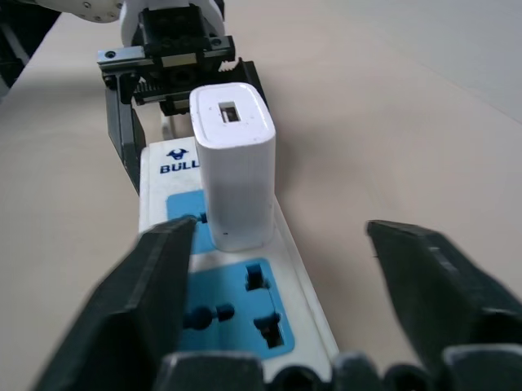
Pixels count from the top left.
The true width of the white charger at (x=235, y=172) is 2.3 centimeters.
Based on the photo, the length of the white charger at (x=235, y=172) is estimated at 6.2 centimeters.
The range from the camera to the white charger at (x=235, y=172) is 9.9 centimeters.
